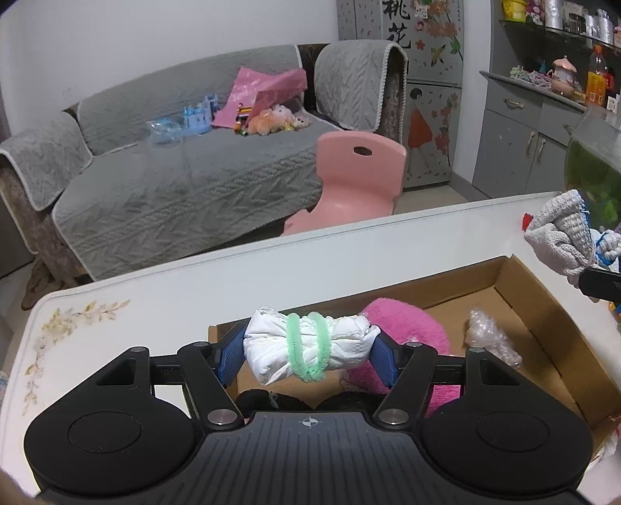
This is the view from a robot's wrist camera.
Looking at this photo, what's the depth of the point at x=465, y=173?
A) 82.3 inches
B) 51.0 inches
B
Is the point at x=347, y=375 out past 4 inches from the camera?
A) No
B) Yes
B
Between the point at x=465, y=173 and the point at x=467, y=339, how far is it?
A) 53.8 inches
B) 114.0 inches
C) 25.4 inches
A
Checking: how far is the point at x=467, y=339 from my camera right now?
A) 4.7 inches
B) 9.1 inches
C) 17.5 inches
B
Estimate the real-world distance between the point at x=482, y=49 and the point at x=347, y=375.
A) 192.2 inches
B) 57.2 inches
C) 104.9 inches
B
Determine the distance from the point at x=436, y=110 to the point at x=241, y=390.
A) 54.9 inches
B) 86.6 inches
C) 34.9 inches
A
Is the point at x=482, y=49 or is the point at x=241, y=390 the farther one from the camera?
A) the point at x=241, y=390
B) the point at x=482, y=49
B
